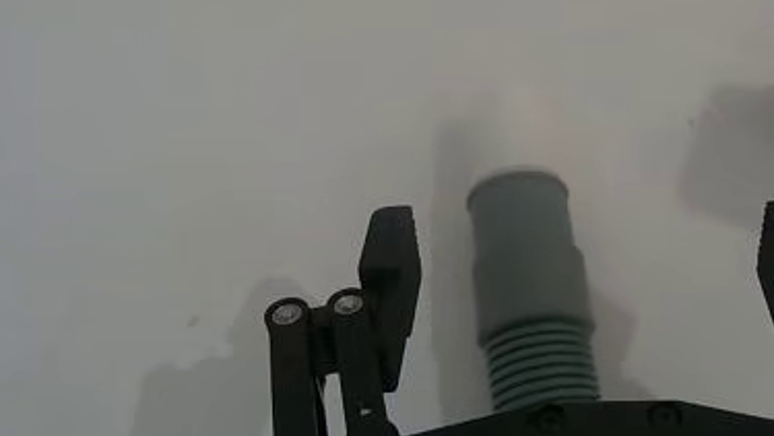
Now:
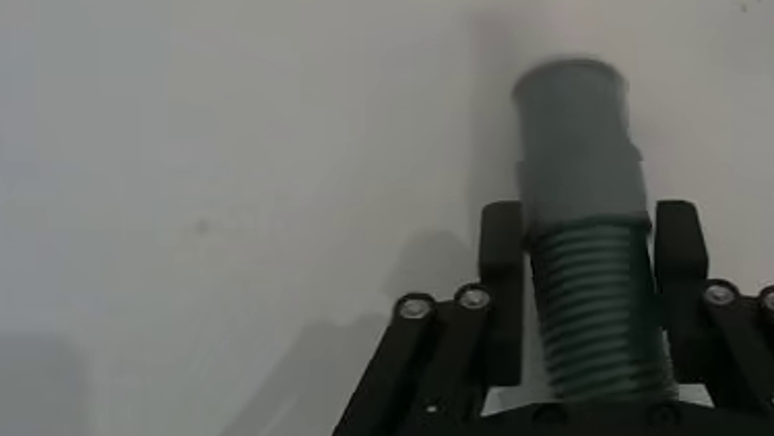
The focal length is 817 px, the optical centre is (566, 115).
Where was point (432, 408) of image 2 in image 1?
on the gripper
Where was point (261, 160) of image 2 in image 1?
[241, 264]
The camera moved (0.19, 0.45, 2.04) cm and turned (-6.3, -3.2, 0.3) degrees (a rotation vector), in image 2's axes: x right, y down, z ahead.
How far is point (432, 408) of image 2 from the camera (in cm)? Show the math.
Match in image 1: it moves with the camera, so can't triangulate
Estimated depth ~ 11.8 cm
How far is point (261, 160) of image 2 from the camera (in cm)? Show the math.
Match in image 1: (241, 264)
Lens distortion: small
Without the rotation = (241, 264) rotated by (6.3, 3.2, -0.3) degrees = (297, 172)
Shift in x = 297 - 261 = 36 px
Pixels from centre = 297 - 566 = -269 px
Depth = (focal length * move right - pixels from centre * move ahead) / shift = (817 * 0.19 - (-269) * 2.04) / 36 = (155.23 - (-548.76)) / 36 = 703.99 / 36 = 19.6 cm
